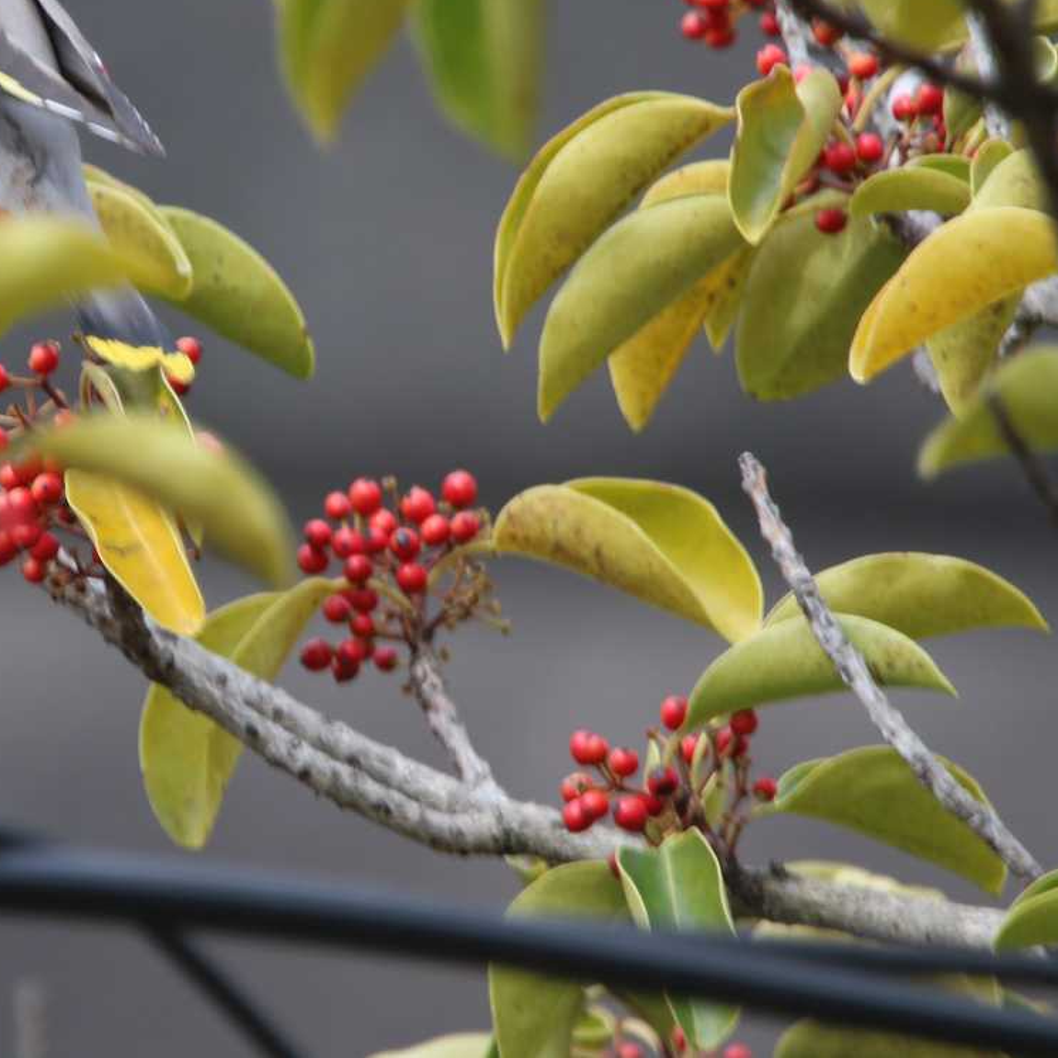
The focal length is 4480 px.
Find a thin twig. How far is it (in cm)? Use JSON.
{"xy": [872, 688], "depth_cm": 94.0}
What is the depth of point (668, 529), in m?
1.026
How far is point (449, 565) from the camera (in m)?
1.045
